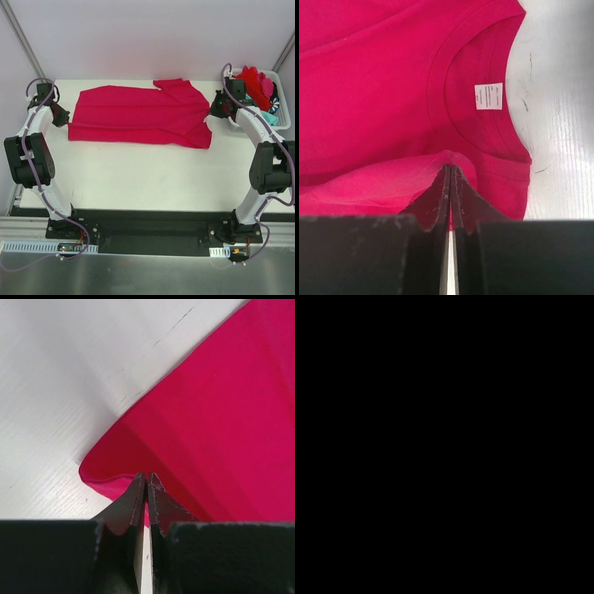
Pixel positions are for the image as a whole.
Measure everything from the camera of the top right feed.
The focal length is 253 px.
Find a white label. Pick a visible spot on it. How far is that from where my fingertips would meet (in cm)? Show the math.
Where the fingertips would meet: pixel (450, 173), depth ≈ 14.9 cm
White label: pixel (488, 96), depth ≈ 24.7 cm
Ahead = object depth − fingertip depth = 24.7 − 14.9 = 9.8 cm
Right of the fingertips ≈ 3.6 cm
Down from the fingertips ≈ -6.3 cm
Straight-line distance = √(ahead² + right² + down²) = √(9.8² + 3.6² + (-6.3)²) = 12.2 cm
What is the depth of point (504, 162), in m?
0.254
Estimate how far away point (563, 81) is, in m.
0.234
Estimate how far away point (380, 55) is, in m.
0.290
